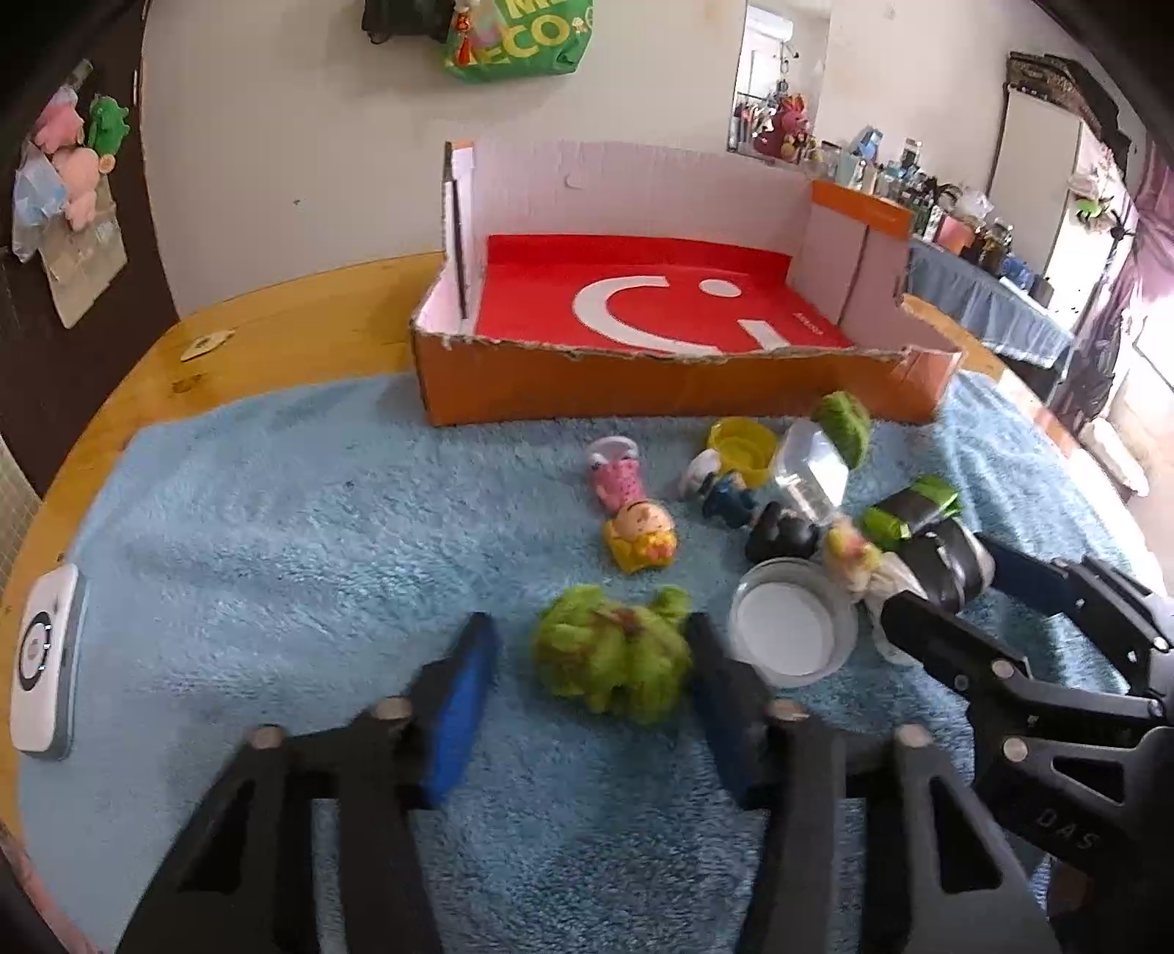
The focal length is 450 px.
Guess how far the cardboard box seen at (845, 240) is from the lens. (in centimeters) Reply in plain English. The camera is separated from the cardboard box seen at (845, 240) by 25.1 cm.
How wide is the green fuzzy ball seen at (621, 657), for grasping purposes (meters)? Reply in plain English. To grasp the green fuzzy ball seen at (621, 657), the gripper must open about 0.039 m.
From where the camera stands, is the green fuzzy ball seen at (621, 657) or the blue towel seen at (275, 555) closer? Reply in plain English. Depth-wise, of the green fuzzy ball seen at (621, 657) and the blue towel seen at (275, 555), the nearer is the green fuzzy ball.
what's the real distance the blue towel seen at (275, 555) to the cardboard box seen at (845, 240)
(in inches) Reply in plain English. Taking depth into account, the blue towel seen at (275, 555) and the cardboard box seen at (845, 240) are 15.4 in apart.
